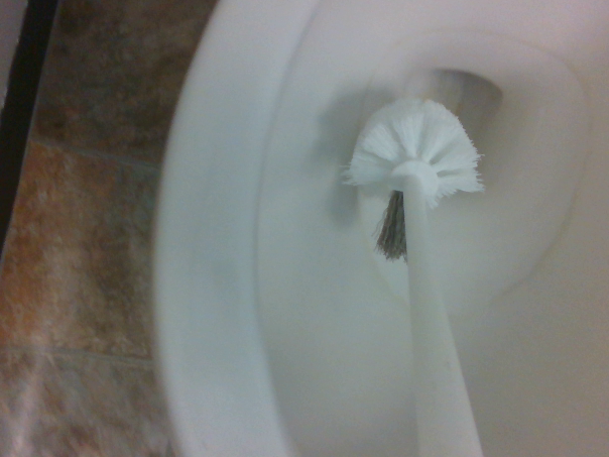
farther from viewpoint pixel [608, 69] vs pixel [68, 142]: pixel [68, 142]
pixel [368, 99] z-depth: 0.400 metres
pixel [531, 190] camera depth: 0.444 metres
farther target (pixel [359, 51], pixel [468, 107]): pixel [468, 107]
pixel [86, 106] camera range: 0.581 metres
distance from pixel [86, 106] to pixel [368, 99]: 0.308 metres
